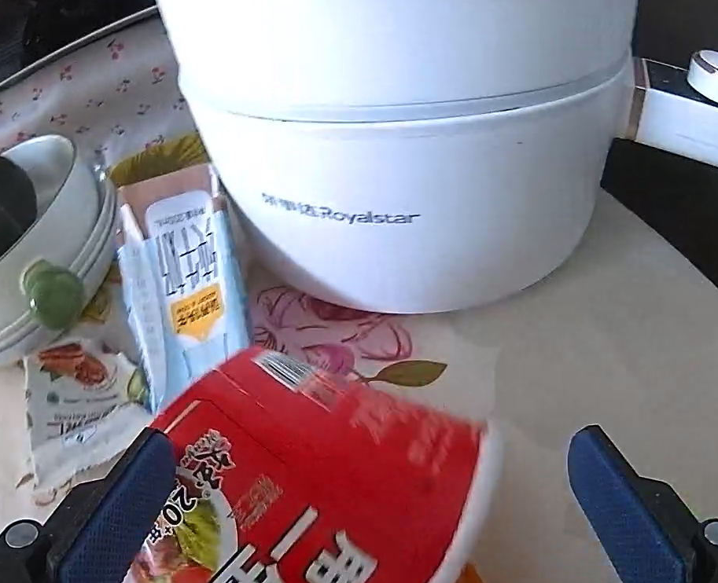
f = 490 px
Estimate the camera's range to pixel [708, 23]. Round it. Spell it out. Twenty-six centimetres.
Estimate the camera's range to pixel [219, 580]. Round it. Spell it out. Ten centimetres.
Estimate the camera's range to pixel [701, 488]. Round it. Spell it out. Sixteen centimetres.
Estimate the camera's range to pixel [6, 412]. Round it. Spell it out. Twenty-four centimetres.
